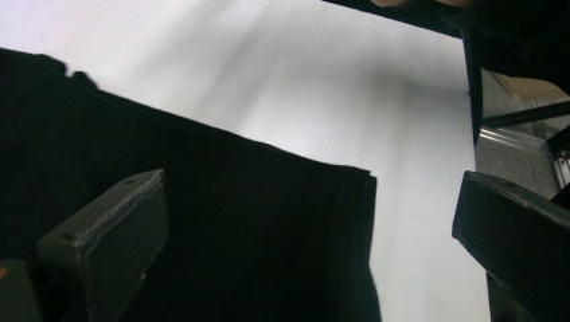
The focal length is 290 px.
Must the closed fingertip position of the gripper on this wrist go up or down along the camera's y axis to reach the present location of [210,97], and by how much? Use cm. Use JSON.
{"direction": "up", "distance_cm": 6.0}

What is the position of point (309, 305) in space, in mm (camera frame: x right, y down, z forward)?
(14, 80, 162)

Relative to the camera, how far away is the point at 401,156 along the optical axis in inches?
9.13

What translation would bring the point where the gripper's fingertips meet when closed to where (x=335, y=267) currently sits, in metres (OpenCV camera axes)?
(0.021, 0.057, 0.061)

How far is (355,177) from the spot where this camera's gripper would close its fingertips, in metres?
0.106

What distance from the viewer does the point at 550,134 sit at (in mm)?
1230

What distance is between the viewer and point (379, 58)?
11.71 inches

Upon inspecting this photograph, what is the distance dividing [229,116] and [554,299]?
20.9 centimetres

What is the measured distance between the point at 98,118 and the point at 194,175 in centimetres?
8.5

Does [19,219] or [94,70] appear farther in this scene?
[94,70]

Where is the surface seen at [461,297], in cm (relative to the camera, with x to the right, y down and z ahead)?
(10.9, 8.4, 17.8)

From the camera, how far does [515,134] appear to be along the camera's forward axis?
120.6 cm

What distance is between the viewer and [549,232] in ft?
0.208

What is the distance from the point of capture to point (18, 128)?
192 millimetres

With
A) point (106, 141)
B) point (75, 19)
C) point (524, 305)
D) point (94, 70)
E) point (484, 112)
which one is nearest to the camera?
point (524, 305)

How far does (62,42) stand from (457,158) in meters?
0.353

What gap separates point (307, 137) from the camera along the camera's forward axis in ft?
0.758

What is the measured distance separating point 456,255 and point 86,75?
30.4cm

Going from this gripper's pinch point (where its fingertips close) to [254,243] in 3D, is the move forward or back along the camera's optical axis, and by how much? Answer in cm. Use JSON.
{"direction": "forward", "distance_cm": 6.2}

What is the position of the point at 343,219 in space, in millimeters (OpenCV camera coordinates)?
(38, 38, 193)

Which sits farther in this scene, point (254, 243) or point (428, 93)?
point (428, 93)

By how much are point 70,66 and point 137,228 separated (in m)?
0.241

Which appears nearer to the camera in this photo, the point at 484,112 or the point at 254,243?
the point at 254,243

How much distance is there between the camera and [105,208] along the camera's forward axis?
0.063 m

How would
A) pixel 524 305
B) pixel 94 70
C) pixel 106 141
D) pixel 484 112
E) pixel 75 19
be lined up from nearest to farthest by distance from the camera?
pixel 524 305 < pixel 106 141 < pixel 94 70 < pixel 75 19 < pixel 484 112

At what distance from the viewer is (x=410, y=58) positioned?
304 mm

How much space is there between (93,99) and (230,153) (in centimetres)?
11.3
